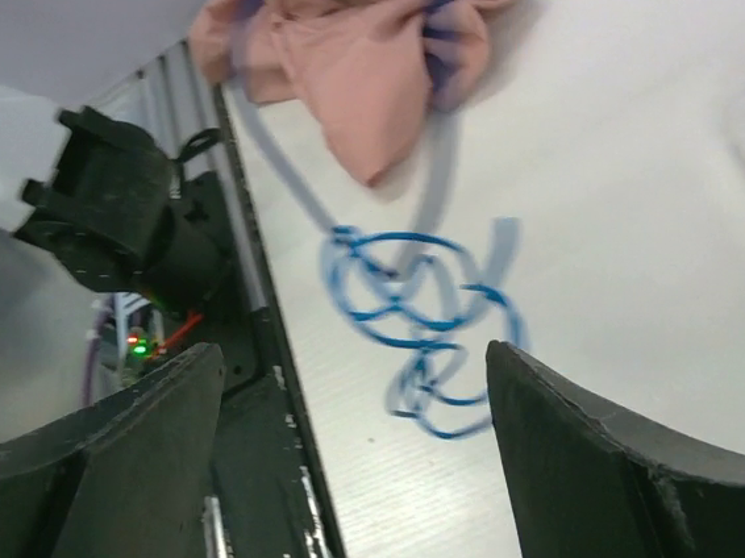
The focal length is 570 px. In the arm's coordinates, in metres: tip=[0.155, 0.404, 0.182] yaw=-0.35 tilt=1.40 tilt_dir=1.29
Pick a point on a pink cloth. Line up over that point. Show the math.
Pink cloth: at (333, 34)
Where the gripper would land: (487, 470)
Error right in the image ≈ -0.067 m
Error up in the image ≈ 0.307 m
Image right, in the arm's axes = (cos(yaw), sin(yaw)) = (cos(-0.35), sin(-0.35)) = (0.939, -0.343)
Image up, in the arm's axes = (-sin(yaw), cos(yaw)) = (0.343, 0.939)
Move = error right * image right + error up * image up = -0.067 * (0.939, -0.343) + 0.307 * (0.343, 0.939) = (0.042, 0.311) m
Target = tip + move = (0.155, 0.404) + (0.042, 0.311) = (0.197, 0.715) m
Length of the move = sqrt(0.042^2 + 0.311^2) = 0.314 m
Lined up before moving (within 0.02 m)? 0.314 >= 0.02, so no
